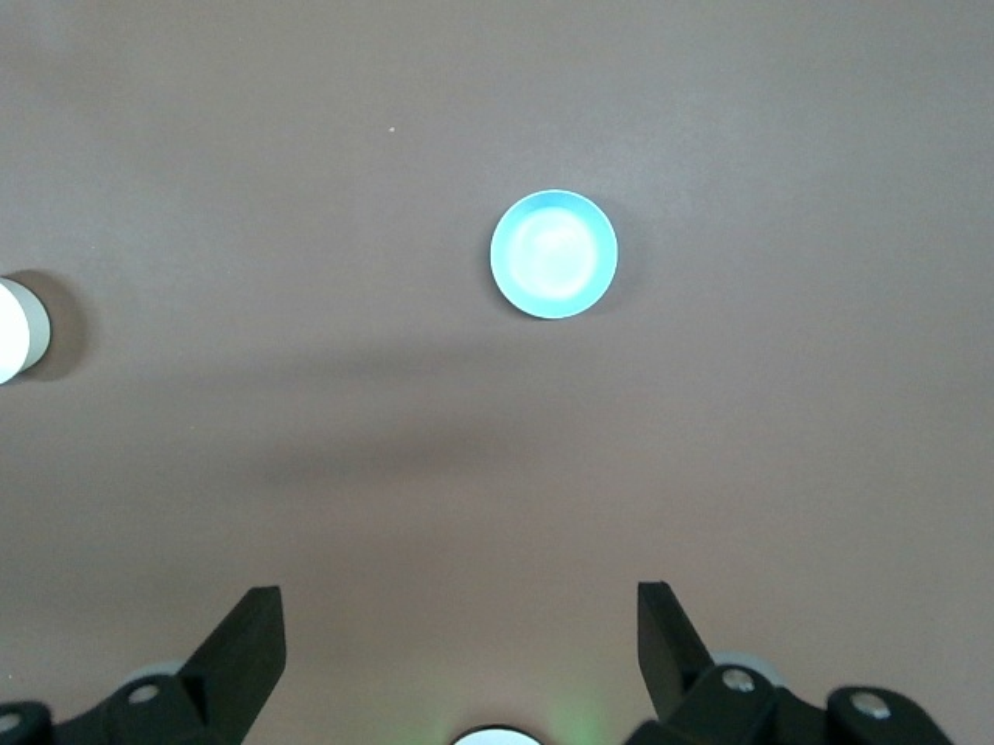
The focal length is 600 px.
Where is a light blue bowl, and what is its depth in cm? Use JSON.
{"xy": [553, 247], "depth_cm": 60.4}
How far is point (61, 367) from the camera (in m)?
0.652
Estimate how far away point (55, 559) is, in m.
0.700
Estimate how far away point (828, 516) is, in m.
0.651
